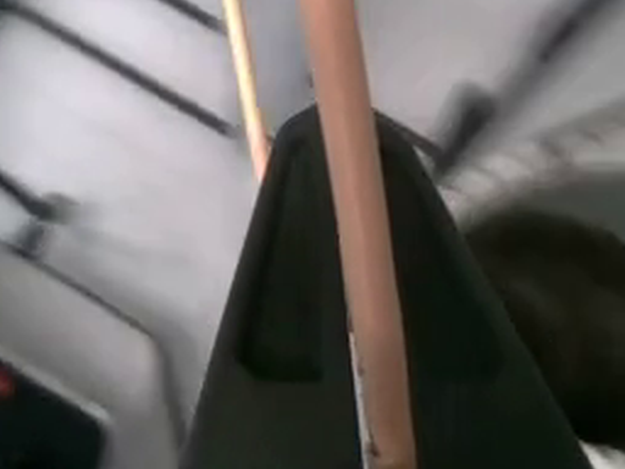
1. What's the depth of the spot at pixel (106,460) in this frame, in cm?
Approximately 82 cm
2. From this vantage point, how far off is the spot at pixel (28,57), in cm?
Approximately 116 cm
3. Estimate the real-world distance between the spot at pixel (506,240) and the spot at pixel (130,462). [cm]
Approximately 61 cm
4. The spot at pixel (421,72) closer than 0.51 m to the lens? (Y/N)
N
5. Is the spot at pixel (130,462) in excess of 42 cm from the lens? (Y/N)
Y
